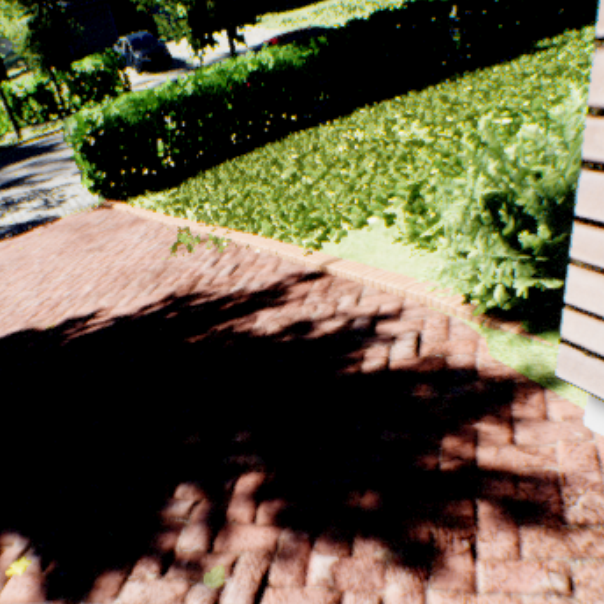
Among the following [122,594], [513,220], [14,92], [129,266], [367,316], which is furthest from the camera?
[14,92]

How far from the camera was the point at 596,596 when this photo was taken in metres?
2.10

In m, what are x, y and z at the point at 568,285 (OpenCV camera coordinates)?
(1.06, -0.05, 2.51)

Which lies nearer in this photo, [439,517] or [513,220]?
[439,517]

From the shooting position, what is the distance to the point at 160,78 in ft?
96.2

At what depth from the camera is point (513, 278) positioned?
3.44 meters

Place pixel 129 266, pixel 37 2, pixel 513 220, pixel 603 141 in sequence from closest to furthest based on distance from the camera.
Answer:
pixel 603 141 < pixel 513 220 < pixel 129 266 < pixel 37 2

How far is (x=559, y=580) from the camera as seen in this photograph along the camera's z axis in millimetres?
2169

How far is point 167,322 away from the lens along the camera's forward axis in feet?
16.5

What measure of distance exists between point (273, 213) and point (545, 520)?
554 cm

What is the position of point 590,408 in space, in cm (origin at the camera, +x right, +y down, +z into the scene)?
(130, 51, 277)

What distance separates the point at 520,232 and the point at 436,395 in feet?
3.42

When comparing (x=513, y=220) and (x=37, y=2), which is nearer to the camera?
(x=513, y=220)

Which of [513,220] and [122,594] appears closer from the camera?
[122,594]

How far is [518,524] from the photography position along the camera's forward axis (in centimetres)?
242

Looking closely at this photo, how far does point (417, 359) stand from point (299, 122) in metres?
11.9

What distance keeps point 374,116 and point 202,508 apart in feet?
35.6

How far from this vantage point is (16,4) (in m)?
20.4

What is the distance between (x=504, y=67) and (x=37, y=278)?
35.4 ft

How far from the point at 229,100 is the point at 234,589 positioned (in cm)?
1199

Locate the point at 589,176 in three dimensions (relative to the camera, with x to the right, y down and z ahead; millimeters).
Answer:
(1006, -429, 2273)

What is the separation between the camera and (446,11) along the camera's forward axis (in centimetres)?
1508

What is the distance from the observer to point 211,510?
2.74 metres
